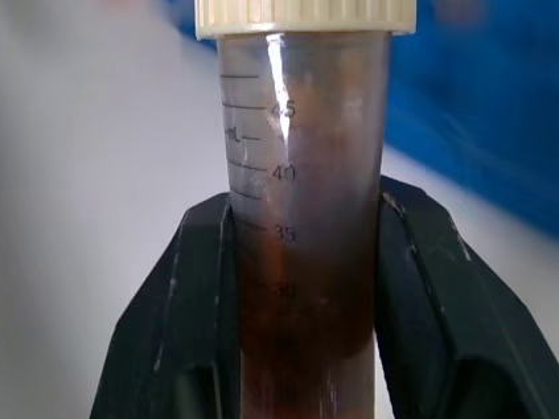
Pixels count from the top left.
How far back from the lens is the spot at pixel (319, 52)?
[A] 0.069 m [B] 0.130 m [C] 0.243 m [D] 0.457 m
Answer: A
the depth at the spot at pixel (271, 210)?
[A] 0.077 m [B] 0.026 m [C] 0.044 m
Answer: A
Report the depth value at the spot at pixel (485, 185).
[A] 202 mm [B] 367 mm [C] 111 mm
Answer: A
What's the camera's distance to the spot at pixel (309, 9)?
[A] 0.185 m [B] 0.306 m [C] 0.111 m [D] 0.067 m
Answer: D
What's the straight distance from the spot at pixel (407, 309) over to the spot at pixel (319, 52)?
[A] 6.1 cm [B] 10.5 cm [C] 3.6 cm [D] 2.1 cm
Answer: C
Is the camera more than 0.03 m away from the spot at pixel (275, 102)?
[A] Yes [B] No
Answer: A
